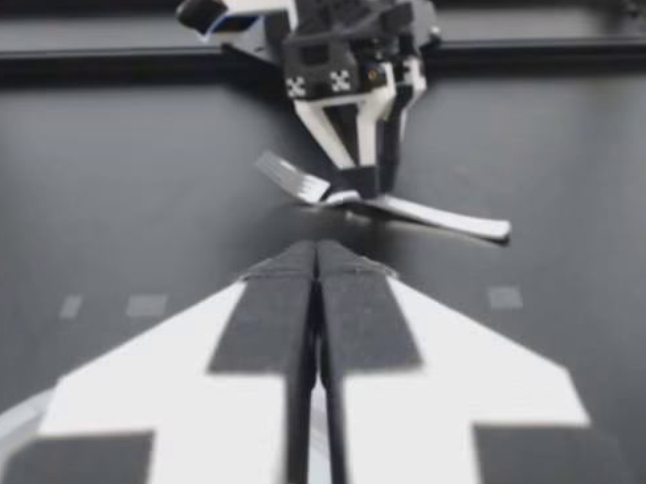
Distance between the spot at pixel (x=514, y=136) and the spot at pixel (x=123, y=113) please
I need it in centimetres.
31.5
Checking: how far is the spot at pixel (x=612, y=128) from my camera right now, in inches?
25.4
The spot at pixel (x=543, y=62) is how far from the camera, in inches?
29.0
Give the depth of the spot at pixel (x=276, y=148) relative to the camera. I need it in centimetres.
63.9
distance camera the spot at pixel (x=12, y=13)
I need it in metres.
0.879
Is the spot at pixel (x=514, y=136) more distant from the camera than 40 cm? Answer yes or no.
yes
